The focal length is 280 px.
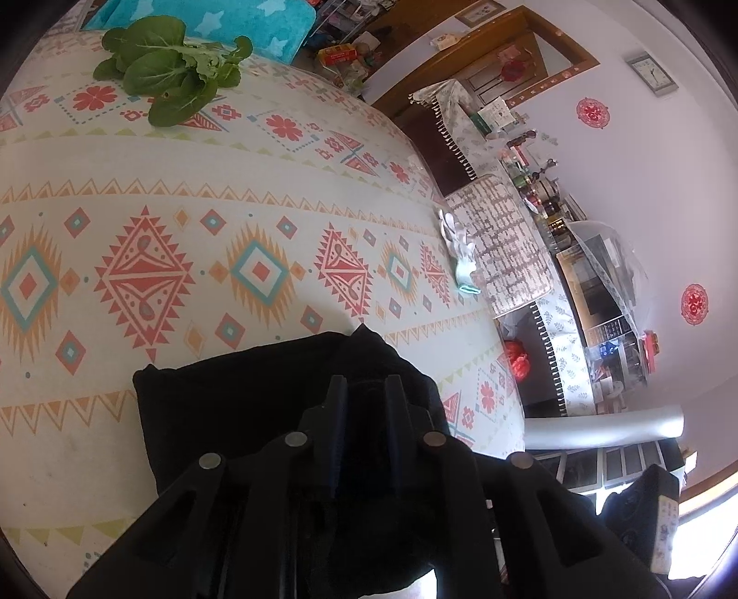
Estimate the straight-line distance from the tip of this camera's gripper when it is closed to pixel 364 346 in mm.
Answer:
81

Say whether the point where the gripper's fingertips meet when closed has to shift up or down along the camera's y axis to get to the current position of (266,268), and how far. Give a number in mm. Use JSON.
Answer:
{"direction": "up", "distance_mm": 67}

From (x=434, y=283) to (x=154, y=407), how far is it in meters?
0.37

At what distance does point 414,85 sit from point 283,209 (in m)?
2.76

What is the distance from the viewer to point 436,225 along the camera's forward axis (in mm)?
494

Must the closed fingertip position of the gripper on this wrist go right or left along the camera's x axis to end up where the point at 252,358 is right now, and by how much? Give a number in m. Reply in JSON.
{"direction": "left", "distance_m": 0.069}

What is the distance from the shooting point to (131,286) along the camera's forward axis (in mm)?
131

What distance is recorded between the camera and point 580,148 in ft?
4.17

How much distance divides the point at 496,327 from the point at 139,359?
1.881 ft

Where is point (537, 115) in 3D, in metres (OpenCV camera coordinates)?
(1.232, -1.407, 1.409)

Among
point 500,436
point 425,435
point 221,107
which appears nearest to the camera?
point 425,435

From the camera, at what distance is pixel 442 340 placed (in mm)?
361

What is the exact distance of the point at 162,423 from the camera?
0.10m

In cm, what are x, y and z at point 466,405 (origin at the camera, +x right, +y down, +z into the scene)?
(13.3, 12.9, 34.9)

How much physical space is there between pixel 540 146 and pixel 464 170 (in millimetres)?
795

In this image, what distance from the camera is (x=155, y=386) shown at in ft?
0.33

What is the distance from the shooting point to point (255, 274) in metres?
0.20

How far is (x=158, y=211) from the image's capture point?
0.513 feet

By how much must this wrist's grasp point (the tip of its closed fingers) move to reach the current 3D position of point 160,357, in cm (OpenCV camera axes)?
(-12.3, -0.6, 0.4)

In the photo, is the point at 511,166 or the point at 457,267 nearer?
the point at 457,267

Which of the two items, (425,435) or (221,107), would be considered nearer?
(425,435)

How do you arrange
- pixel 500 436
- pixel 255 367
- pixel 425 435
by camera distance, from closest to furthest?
pixel 425 435 < pixel 255 367 < pixel 500 436

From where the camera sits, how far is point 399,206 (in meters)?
0.42

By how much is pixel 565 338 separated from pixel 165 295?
1.45 metres

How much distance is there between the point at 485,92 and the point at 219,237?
336.2cm

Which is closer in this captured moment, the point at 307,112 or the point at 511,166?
the point at 307,112

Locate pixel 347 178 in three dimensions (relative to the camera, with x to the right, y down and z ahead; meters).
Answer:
(-0.026, -0.172, 0.343)
